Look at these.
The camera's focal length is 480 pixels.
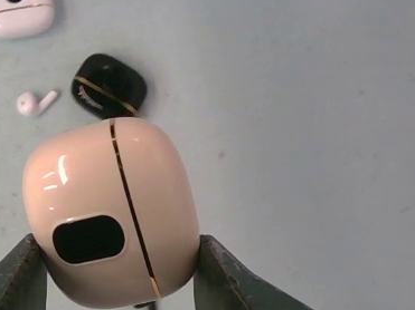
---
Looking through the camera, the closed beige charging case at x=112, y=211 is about 0.119 meters away.
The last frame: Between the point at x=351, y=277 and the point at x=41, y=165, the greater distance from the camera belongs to the point at x=351, y=277.
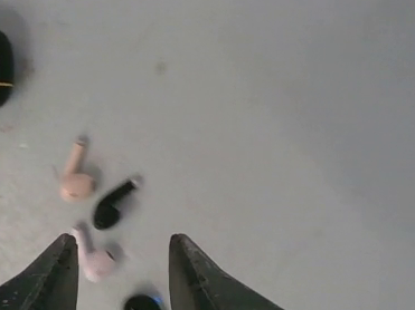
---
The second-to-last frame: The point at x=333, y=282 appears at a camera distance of 0.401 meters.
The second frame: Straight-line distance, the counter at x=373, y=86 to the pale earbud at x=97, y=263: 0.158 meters.
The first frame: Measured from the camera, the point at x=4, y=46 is 0.345 meters away.
